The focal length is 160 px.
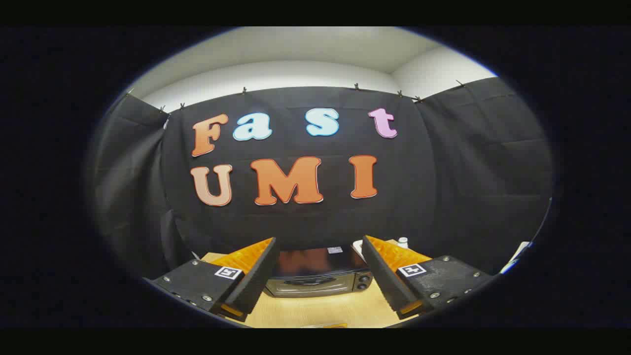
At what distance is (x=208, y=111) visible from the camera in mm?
789

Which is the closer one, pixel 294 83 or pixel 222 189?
pixel 222 189

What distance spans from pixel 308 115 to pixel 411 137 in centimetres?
73.1

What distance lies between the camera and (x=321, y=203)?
90.1 cm

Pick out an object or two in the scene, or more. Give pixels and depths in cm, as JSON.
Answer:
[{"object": "closed toaster oven", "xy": [318, 276], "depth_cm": 42.8}]

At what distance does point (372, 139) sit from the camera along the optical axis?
0.924 m

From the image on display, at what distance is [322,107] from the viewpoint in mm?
882

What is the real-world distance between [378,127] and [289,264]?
993mm

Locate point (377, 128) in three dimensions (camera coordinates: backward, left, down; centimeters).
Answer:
(-93.0, -37.8, -40.6)

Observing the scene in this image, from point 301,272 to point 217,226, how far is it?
695mm

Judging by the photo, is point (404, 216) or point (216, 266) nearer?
point (216, 266)

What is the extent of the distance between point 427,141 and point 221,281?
136.4 cm

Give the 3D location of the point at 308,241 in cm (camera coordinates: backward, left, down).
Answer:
(-90.2, 6.3, 39.4)

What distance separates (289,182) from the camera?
2.867 feet

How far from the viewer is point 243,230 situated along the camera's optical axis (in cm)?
85.6

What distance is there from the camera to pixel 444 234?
2.906ft

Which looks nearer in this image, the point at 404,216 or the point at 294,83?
the point at 404,216

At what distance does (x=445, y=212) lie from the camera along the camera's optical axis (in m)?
0.906
